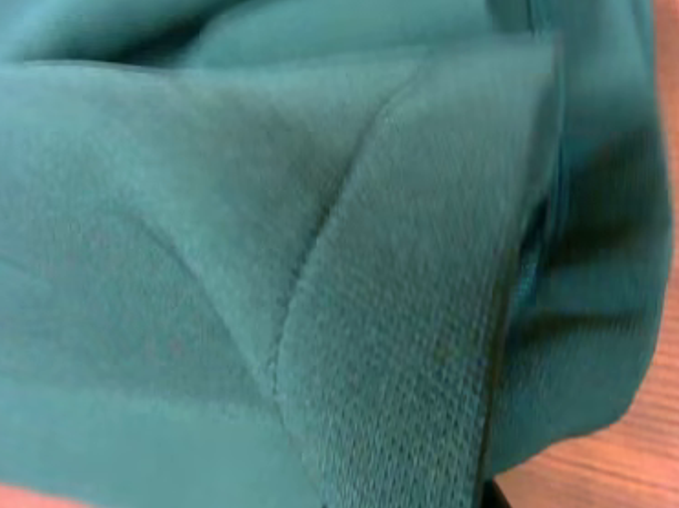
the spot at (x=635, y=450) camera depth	133 mm
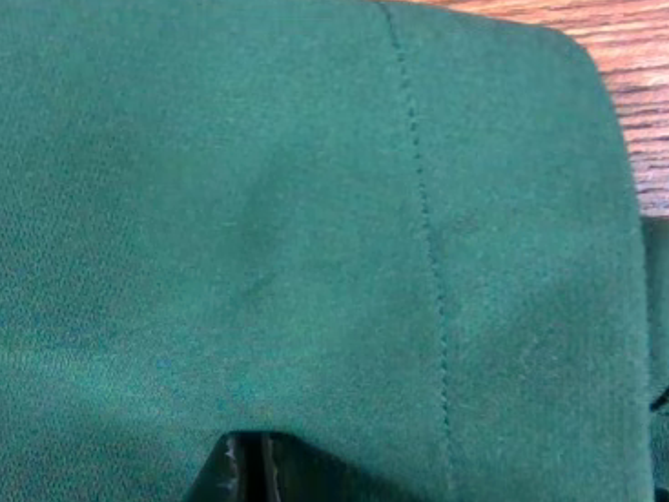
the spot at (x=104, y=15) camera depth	91 mm
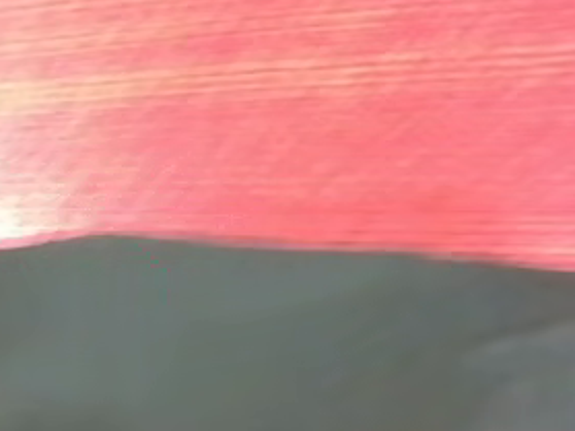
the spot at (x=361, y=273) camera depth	158 mm
